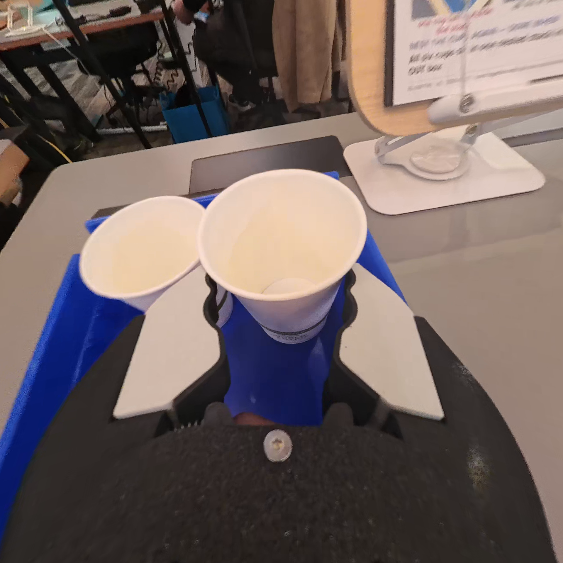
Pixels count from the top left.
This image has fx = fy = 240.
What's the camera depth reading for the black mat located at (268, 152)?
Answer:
~405mm.
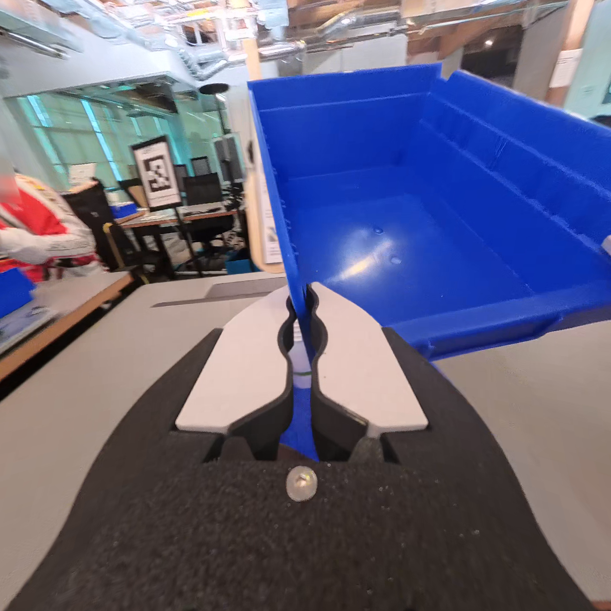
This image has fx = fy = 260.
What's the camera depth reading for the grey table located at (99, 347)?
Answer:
~591mm.
